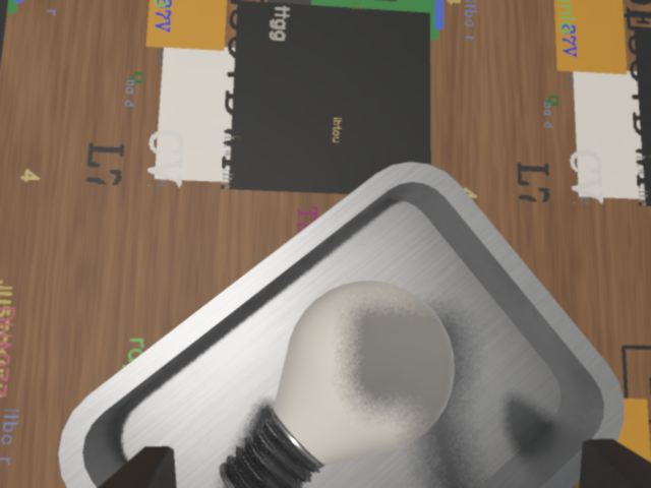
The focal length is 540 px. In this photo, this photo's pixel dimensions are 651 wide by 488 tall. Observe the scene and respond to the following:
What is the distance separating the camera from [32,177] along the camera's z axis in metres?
0.218

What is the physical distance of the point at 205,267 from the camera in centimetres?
21.9

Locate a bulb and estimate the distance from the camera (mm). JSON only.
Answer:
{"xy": [349, 385], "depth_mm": 159}

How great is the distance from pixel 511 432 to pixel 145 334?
0.496 ft

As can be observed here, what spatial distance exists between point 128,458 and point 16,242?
0.096 metres

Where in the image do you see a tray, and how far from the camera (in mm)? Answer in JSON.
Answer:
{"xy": [415, 246], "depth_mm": 223}

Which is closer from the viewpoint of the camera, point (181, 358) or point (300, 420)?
point (300, 420)

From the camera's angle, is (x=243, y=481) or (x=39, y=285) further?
(x=39, y=285)

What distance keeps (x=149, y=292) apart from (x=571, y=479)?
170 millimetres

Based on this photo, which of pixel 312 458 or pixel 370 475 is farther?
pixel 370 475

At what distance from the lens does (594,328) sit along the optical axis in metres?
0.228

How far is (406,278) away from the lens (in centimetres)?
22.1

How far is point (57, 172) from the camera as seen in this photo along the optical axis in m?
0.219

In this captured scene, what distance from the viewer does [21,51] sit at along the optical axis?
225 mm

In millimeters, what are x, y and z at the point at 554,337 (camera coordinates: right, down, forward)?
(84, 34, 196)

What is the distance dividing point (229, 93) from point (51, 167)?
0.079 metres

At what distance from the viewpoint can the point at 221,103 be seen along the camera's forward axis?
0.229 metres

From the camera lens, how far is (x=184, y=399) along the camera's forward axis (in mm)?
208

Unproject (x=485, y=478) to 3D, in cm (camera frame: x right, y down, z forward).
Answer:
(6.3, 9.3, 21.2)
